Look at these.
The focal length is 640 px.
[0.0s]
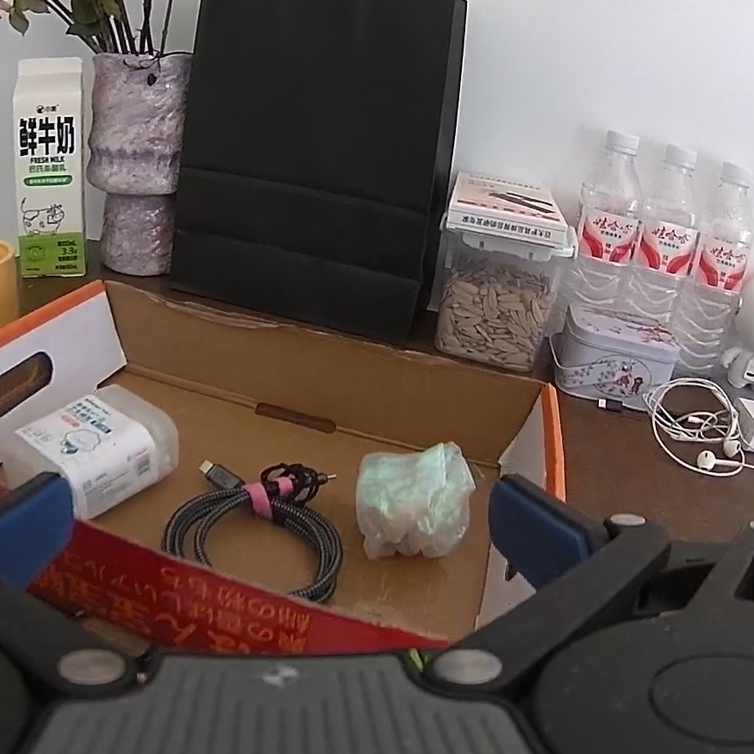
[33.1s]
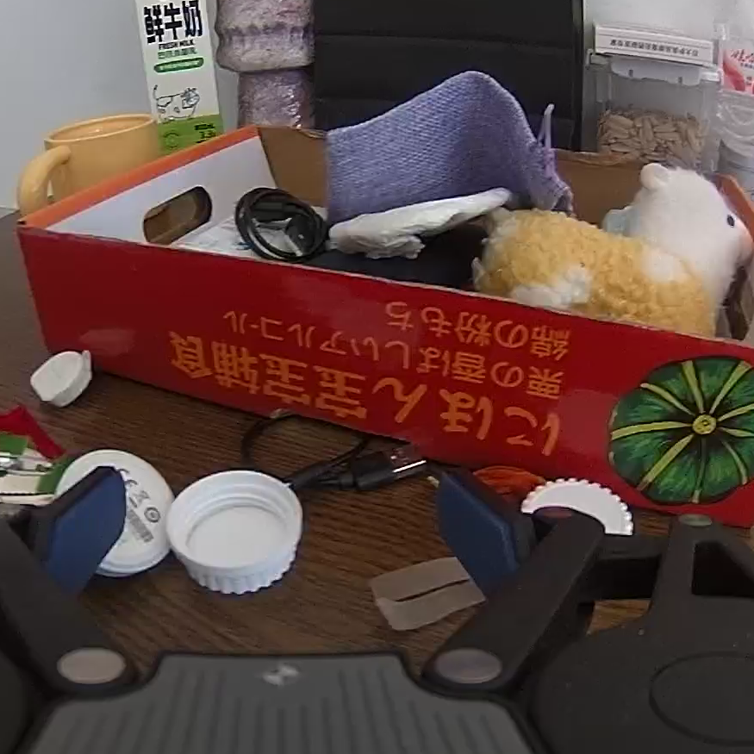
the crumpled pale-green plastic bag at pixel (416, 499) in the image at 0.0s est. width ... 6 centimetres.
